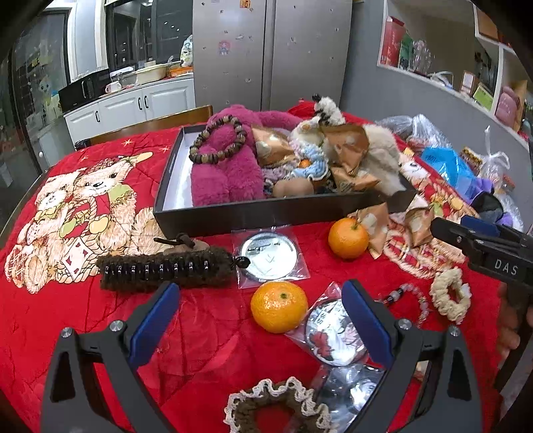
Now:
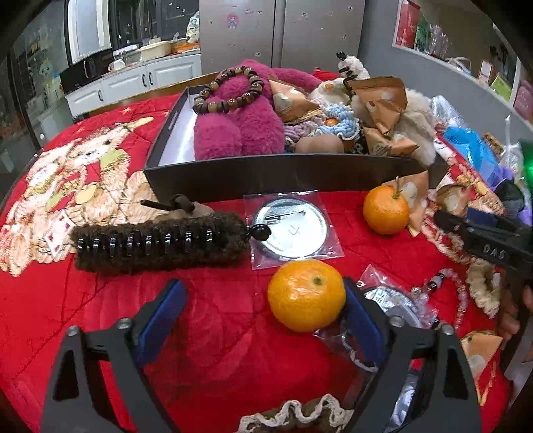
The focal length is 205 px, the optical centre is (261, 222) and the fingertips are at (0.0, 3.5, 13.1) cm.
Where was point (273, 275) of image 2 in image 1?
[254, 292]
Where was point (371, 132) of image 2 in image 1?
[337, 171]
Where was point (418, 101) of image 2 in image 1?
[383, 137]
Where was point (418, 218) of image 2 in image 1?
[379, 243]
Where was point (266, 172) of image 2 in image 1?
[248, 213]
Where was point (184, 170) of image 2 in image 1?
[185, 214]
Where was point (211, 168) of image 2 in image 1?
[206, 212]
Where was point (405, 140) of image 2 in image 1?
[367, 176]
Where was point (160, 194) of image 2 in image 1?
[167, 232]
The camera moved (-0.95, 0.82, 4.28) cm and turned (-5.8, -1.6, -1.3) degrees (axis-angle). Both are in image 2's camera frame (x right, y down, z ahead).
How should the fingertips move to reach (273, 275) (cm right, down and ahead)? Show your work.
Match in image 1: (254, 292)
Lens distortion: too large to triangulate
Depth ≈ 11.9 cm
Right of the camera = (x − centre x) × depth ÷ focal length = (273 − 261) × 11.9 ÷ 205 = 0.7 cm
Down from the camera = (y − centre y) × depth ÷ focal length = (275 − 222) × 11.9 ÷ 205 = 3.1 cm
Offset = (right, down, depth) − fingertips = (0.7, 3.1, 11.9) − (0.0, 3.5, 13.1) = (0.7, -0.4, -1.2) cm
Is that point where the fingertips would close? yes
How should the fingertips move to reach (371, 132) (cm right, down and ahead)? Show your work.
Match in image 1: (337, 171)
Lens distortion: too large to triangulate
Depth ≈ 14.8 cm
Right of the camera ≈ 9.6 cm
Down from the camera ≈ -7.9 cm
Offset = (right, down, depth) − fingertips = (9.6, -7.9, 14.8) − (0.0, 3.5, 13.1) = (9.6, -11.4, 1.7) cm
Is that point where the fingertips would close? no
